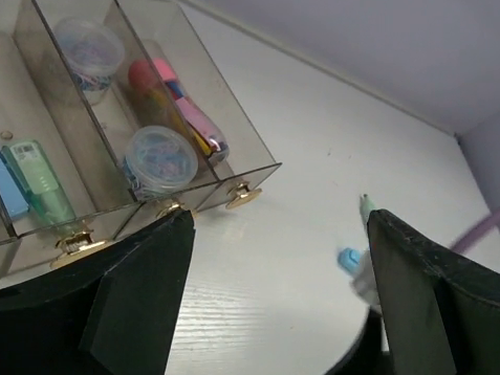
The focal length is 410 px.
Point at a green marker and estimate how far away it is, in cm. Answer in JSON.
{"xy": [39, 183], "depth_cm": 30.4}
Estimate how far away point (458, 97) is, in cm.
89.5
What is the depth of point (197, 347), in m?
0.328
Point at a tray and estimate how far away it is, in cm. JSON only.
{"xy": [183, 21], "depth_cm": 45.1}
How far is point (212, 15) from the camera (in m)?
0.613
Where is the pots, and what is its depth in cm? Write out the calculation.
Pixel: (161, 154)
Endpoints: (144, 127), (173, 192)
Size in the image = sqrt((173 - 144)^2 + (192 - 127)^2) = 71 px
Real size ≈ 6.1 cm
Depth = focal length * real size / size in the image = 410 * 6.1 / 71 = 35.2 cm
